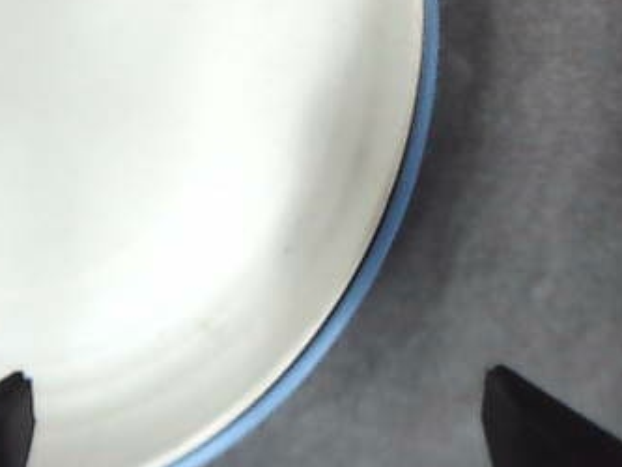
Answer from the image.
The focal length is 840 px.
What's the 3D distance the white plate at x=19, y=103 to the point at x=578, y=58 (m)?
Around 0.130 m.
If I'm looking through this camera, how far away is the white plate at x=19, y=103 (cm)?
20.2 cm or so.
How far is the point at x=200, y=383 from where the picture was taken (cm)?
The camera is 18.7 cm from the point at x=200, y=383.
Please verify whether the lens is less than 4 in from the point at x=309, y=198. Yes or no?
No
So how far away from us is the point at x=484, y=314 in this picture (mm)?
184 mm, roughly.
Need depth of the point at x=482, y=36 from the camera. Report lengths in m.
About 0.186 m from the camera.
